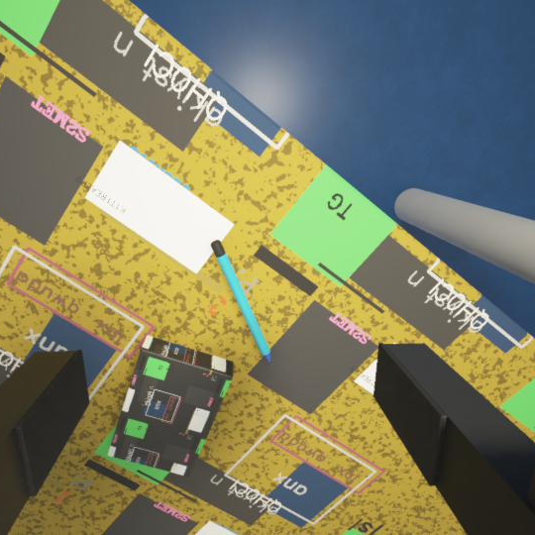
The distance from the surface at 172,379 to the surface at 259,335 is 0.068m.
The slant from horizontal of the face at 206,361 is 90°.
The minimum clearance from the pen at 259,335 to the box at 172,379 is 0.022m.
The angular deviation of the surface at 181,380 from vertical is 90°.
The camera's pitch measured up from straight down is 21°.
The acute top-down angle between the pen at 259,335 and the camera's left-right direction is 69°.
